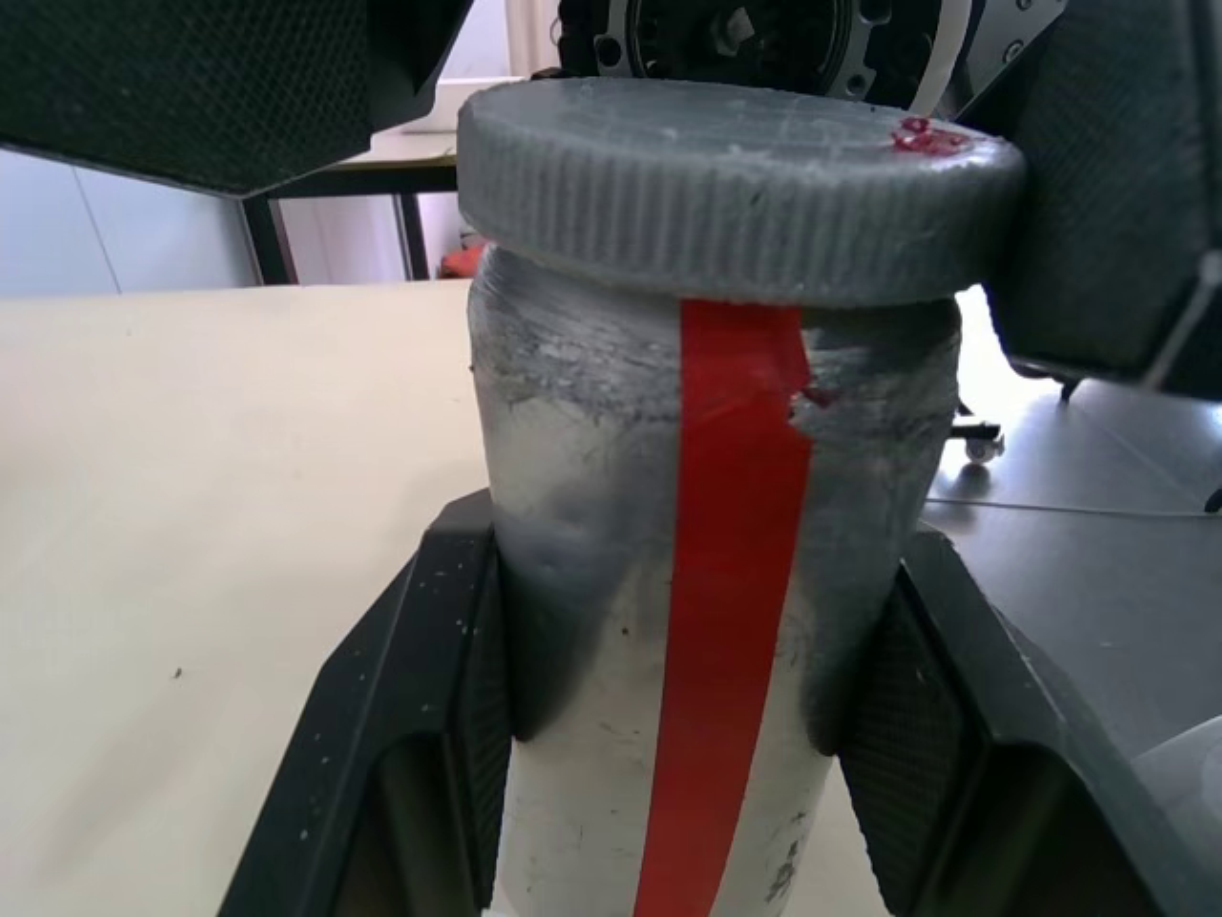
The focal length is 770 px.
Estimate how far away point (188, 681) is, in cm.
26.0
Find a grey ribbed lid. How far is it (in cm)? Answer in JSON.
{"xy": [690, 190], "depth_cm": 5.3}
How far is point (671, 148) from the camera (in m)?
0.054
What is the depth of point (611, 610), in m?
0.067
